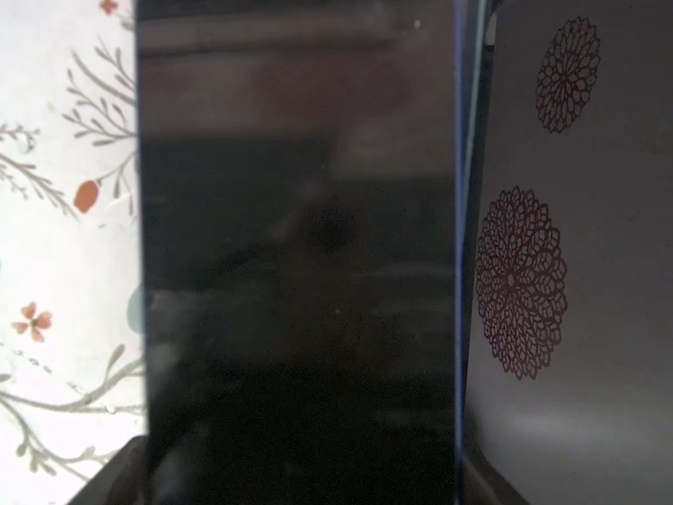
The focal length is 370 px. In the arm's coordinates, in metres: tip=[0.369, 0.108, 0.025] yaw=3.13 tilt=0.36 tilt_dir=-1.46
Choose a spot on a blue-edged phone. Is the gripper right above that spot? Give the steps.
Blue-edged phone: at (298, 181)
Where the gripper would land: (300, 460)
Error right in the picture ≈ -0.001 m
Error up in the picture ≈ 0.066 m
Picture right, in the arm's axes = (cos(yaw), sin(yaw)) = (cos(3.13), sin(3.13)) = (-1.000, 0.012)
Picture up, in the arm's axes = (-sin(yaw), cos(yaw)) = (-0.012, -1.000)
Move = error right × picture right + error up × picture up = -0.001 × (-1.000, 0.012) + 0.066 × (-0.012, -1.000) = (0.000, -0.066) m
New position = tip + move = (0.369, 0.108) + (0.000, -0.066) = (0.369, 0.042) m
Length of the move = √(0.000² + (-0.066)²) = 0.066 m
Lined up (within 0.02 m)? 0.066 ≥ 0.02, so no
